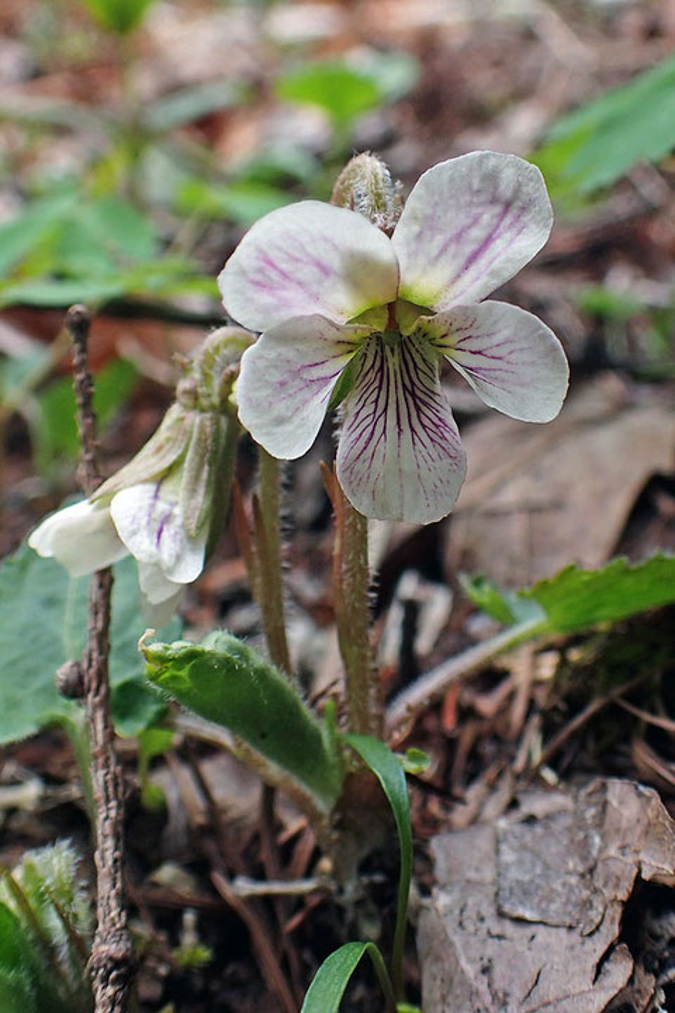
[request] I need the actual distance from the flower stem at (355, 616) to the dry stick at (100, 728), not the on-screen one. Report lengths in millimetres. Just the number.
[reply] 20
